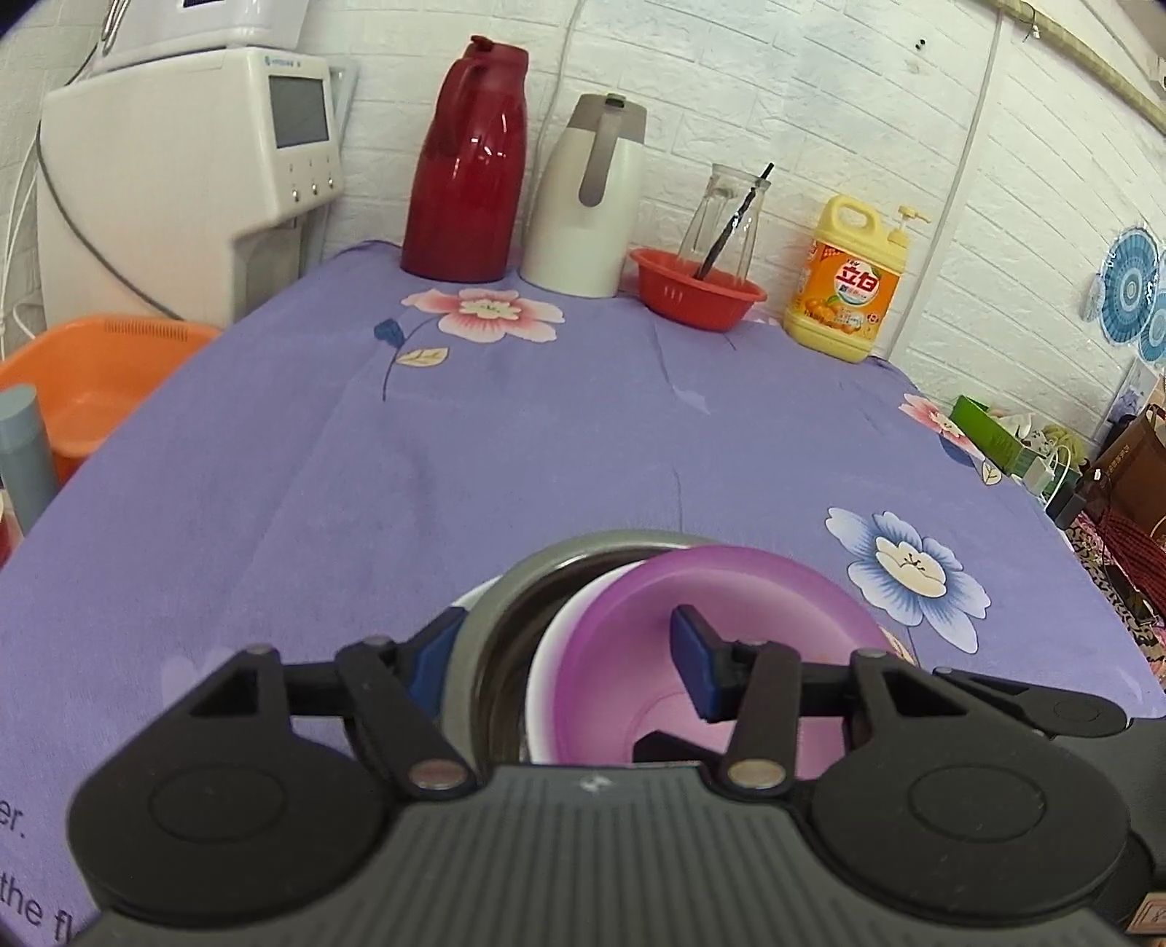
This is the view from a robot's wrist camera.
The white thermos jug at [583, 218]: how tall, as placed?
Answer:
23.1 cm
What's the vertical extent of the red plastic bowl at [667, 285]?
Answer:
6.0 cm
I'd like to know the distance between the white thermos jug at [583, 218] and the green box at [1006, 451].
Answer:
83.1 cm
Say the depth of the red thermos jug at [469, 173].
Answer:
53.2 cm
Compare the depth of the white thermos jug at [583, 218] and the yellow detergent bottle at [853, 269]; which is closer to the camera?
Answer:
the white thermos jug
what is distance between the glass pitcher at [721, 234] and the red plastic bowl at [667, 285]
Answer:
9.8 cm
